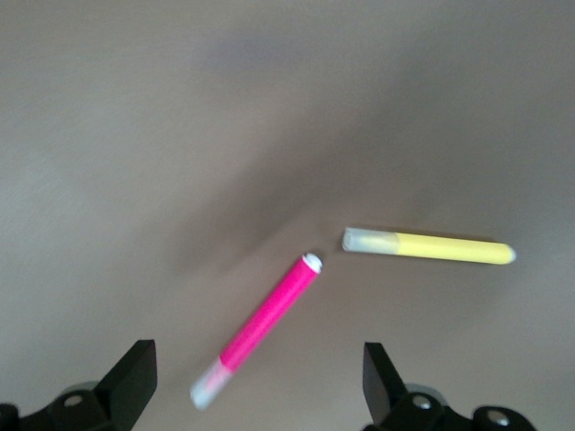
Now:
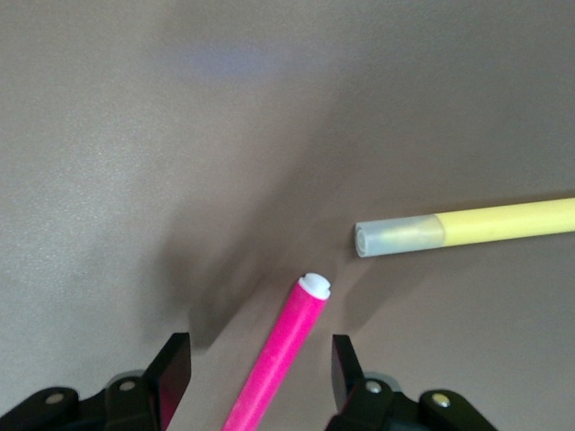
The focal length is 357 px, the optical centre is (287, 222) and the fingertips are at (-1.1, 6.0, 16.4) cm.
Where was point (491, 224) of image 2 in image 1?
[428, 247]
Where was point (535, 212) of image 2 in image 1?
[454, 245]
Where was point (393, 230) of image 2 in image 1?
[369, 237]
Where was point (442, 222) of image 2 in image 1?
[399, 239]
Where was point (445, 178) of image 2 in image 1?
[407, 212]
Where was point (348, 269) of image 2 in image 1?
[334, 257]
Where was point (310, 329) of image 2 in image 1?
[301, 292]
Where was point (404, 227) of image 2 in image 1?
[376, 237]
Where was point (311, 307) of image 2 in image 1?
[308, 275]
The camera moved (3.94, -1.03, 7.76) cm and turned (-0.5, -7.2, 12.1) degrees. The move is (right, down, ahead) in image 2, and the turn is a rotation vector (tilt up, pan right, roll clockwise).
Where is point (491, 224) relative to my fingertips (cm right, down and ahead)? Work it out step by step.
Match in image 1: (428, 247)
Lens distortion: small
With the camera's turn undone = (428, 247) rotated by (0.5, 7.2, -12.1) degrees = (484, 208)
Shift in y = 208 - 224 = -16 px
Pixels from centre = 208 - 222 = -14 px
Depth = (focal length * move down - pixels from centre * move ahead) / shift = (357 * (-1.03) - (-14) * 7.76) / (-16) = (-367.71 - (-108.64)) / (-16) = -259.07 / (-16) = 16.2 cm
Right of the camera = (x - centre x) * depth / focal length = (491 - 287) * 16.2 / 357 = 9.3 cm
Down from the camera = (y - centre y) * depth / focal length = (224 - 222) * 16.2 / 357 = 0.1 cm
Offset = (right, down, depth) - fingertips = (9.3, 0.1, 16.2) - (-1.1, 6.0, 16.4) = (10.4, -5.9, -0.2) cm
Between the fingers? no
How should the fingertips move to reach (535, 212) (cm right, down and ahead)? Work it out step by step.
Match in image 1: (454, 245)
Lens distortion: small
With the camera's turn undone = (454, 245) rotated by (0.5, 7.2, -12.1) degrees = (513, 200)
Shift in x = 513 - 535 = -22 px
Pixels from centre = 513 - 287 = 226 px
Depth = (focal length * move right - pixels from centre * move ahead) / shift = (357 * 3.94 - 226 * 7.76) / (-22) = (1406.58 - 1753.76) / (-22) = -347.18 / (-22) = 15.8 cm
Right of the camera: about 11.2 cm
Down from the camera: about -0.4 cm
Offset = (right, down, depth) - fingertips = (11.2, -0.4, 15.8) - (-1.1, 6.0, 16.4) = (12.3, -6.4, -0.6) cm
Between the fingers? no
